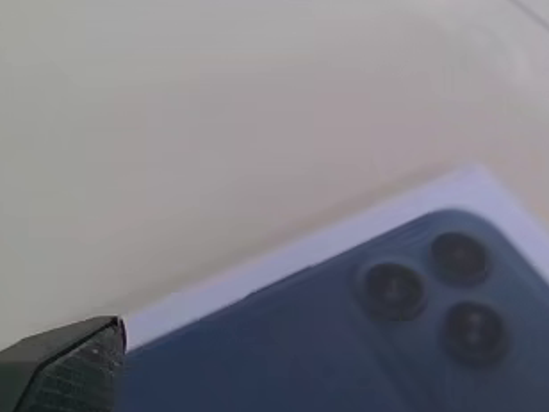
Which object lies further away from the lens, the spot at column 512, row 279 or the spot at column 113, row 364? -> the spot at column 512, row 279
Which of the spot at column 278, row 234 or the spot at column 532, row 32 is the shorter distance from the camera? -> the spot at column 278, row 234
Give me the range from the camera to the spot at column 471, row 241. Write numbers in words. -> nineteen centimetres
